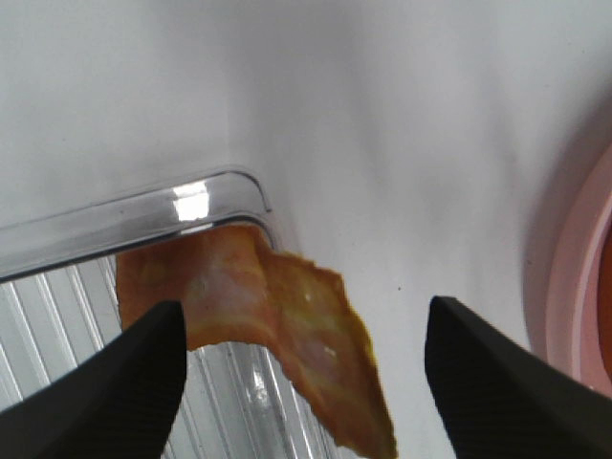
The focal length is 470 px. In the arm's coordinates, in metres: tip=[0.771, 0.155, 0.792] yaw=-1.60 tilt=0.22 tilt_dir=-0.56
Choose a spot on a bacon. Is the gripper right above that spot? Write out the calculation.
Bacon: pixel (245, 292)
Going straight down, the gripper lands at: (303, 332)
Error right in the image ≈ -0.014 m
Error up in the image ≈ -0.007 m, ignoring height (the point only appears above the landing spot because of the viewpoint)
Image right, in the arm's axes = (cos(yaw), sin(yaw)) = (cos(-1.60), sin(-1.60)) = (-0.029, -1.000)
Image up, in the arm's axes = (-sin(yaw), cos(yaw)) = (1.000, -0.029)
Move = error right · image right + error up · image up = -0.014 · (-0.029, -1.000) + (-0.007) · (1.000, -0.029) = (-0.007, 0.014) m
Target = tip + move = (0.771, 0.155) + (-0.007, 0.014) = (0.764, 0.169) m
Distance to move = √((-0.007)² + 0.014²) = 0.016 m
Lined up (within 0.02 m)? 0.016 < 0.02, so yes
